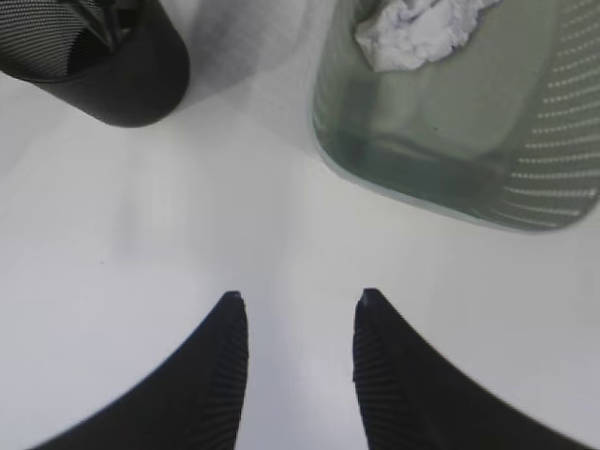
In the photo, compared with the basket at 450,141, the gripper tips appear lower.
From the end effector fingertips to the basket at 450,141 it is 224 millimetres.
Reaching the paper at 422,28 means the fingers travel 79 millimetres to the right, 56 millimetres up and 197 millimetres forward.
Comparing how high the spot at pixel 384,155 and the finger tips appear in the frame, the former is higher.
